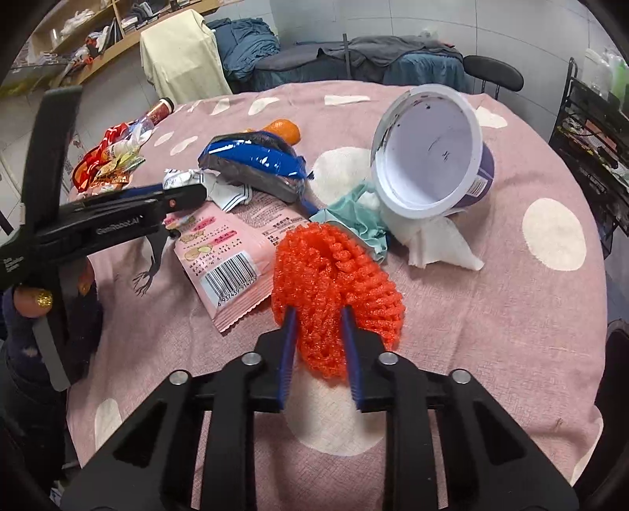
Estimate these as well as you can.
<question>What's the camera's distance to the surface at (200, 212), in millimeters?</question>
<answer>177 millimeters</answer>
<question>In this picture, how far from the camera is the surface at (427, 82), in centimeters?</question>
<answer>68.3 centimeters</answer>
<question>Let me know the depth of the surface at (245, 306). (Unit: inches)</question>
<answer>5.4 inches</answer>
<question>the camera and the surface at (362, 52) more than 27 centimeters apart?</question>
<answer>yep</answer>
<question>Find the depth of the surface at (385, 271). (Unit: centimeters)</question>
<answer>17.4 centimeters</answer>
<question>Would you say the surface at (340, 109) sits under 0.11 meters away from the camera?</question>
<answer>nope</answer>
